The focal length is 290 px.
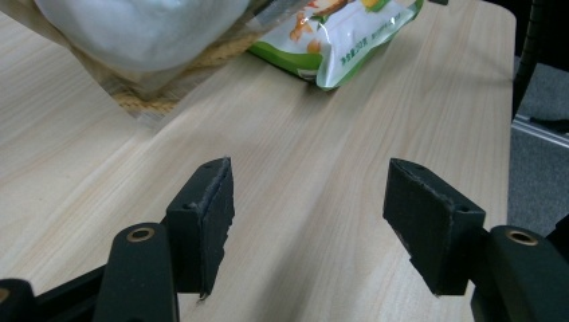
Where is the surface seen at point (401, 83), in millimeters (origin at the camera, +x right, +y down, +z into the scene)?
(95, -63, 236)

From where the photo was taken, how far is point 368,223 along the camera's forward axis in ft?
0.545

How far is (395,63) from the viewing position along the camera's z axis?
250 mm

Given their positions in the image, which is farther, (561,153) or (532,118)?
(532,118)

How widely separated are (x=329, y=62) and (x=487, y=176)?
0.422 ft

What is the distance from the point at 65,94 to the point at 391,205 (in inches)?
8.90

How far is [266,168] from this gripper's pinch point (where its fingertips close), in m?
0.071

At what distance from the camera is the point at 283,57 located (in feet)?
0.690

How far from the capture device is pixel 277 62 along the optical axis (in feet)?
0.730

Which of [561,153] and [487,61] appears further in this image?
[561,153]

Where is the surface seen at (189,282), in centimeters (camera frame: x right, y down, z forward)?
(-2.4, 3.0, 7.2)

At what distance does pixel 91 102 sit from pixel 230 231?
138mm

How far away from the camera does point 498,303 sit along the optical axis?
62 millimetres

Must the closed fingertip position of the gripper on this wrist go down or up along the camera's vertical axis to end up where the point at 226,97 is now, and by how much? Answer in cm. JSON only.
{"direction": "up", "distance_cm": 5.4}

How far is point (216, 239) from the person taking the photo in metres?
0.081

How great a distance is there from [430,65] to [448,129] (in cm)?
7.4

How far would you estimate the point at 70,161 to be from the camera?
17.4cm

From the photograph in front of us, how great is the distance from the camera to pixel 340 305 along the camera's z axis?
0.462 feet

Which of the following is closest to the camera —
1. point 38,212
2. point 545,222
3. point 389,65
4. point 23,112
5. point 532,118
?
point 38,212

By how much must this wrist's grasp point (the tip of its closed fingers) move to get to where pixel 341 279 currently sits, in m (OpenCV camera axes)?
(0.019, 0.053, 0.034)

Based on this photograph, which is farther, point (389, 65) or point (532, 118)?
point (532, 118)

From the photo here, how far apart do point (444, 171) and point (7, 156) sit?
27.2 cm

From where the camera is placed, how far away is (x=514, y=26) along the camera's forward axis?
302 mm

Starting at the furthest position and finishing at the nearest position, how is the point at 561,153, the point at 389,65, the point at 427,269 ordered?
the point at 561,153 → the point at 389,65 → the point at 427,269

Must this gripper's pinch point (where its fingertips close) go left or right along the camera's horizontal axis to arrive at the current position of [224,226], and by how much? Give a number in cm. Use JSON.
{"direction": "left", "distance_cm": 2.8}

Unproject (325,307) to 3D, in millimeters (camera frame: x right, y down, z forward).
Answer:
(20, 71, 140)

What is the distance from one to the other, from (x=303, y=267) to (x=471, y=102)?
7.46 inches
